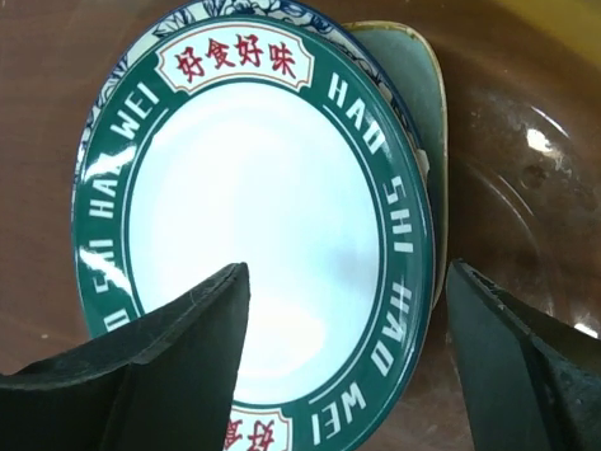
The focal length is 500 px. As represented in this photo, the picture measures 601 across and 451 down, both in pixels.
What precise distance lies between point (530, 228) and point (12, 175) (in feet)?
1.351

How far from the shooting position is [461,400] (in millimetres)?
225

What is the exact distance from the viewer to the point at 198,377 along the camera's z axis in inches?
4.16

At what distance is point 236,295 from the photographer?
0.454 feet

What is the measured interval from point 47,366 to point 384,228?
0.132m

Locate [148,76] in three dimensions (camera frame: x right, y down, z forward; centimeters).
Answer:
(-7.3, -7.2, 24.8)

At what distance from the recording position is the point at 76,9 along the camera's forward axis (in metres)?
0.367

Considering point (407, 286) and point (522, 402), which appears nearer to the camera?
point (522, 402)

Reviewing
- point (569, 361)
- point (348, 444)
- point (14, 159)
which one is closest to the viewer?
point (569, 361)

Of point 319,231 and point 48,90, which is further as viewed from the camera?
point 48,90

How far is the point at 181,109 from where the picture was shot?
253 mm

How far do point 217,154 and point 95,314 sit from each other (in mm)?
109

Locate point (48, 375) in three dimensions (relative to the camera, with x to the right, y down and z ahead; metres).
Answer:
(-0.034, 0.020, 0.072)

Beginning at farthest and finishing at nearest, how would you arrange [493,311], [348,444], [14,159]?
[14,159] → [348,444] → [493,311]

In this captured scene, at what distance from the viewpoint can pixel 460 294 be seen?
12.7 centimetres

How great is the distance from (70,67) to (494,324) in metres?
0.373

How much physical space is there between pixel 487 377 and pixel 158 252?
20.8 cm

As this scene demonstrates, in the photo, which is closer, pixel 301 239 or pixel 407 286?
pixel 407 286

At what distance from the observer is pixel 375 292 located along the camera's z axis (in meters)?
0.196

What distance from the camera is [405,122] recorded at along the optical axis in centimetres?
17.4

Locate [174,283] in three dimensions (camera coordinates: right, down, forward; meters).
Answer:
(-0.065, 0.030, 0.269)

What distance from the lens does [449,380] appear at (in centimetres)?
22.8

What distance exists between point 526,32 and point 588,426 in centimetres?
17.7
